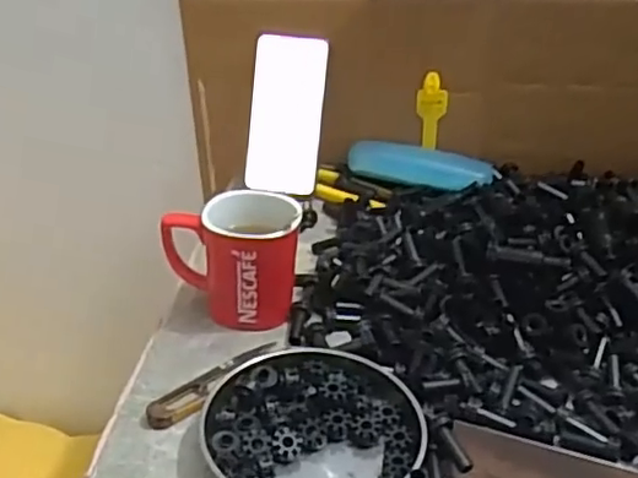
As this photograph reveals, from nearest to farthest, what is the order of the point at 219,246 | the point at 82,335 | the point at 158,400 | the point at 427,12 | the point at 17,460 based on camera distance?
the point at 158,400
the point at 219,246
the point at 427,12
the point at 17,460
the point at 82,335

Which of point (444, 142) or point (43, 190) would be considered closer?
point (444, 142)

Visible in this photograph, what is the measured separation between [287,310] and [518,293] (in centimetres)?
19.1

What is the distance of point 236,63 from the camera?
31.91 inches

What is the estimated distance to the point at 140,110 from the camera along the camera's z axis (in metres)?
1.063

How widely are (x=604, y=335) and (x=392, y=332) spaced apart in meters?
0.170

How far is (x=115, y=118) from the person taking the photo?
105.5 cm

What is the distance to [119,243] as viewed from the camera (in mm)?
1094

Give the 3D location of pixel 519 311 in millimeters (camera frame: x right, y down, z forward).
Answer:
(163, 59, 596)

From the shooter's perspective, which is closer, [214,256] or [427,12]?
[214,256]

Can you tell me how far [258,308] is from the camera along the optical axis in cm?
58.3

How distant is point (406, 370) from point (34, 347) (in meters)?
0.764

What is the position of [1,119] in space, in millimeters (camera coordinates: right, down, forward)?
(-430, -162, 1002)

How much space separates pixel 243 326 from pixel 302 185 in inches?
9.78

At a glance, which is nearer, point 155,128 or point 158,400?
point 158,400

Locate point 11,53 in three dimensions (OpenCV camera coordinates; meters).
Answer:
(-0.416, -0.252, 1.000)

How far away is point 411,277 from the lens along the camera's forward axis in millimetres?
626

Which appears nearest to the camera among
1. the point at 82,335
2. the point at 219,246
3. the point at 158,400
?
the point at 158,400

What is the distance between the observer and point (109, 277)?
110.0 cm

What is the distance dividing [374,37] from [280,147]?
156mm

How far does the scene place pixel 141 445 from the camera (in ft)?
1.589

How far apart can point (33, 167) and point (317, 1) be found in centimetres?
49.8

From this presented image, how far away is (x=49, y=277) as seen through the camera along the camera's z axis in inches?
42.34
